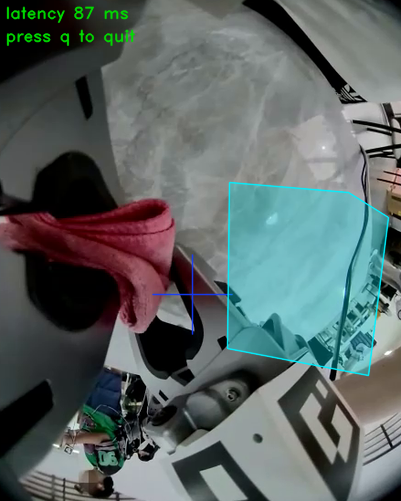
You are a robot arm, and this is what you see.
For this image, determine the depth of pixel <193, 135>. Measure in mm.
97 mm
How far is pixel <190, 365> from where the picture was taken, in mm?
76 mm
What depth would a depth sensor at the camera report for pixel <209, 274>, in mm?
100 mm
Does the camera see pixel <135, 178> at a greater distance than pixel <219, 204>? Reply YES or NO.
NO
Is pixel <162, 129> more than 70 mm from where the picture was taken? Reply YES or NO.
YES
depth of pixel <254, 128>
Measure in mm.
98 mm
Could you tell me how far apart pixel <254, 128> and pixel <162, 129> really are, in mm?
84 mm
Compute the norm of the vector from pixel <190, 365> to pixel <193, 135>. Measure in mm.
174 mm
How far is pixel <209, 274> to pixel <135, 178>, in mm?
104 mm
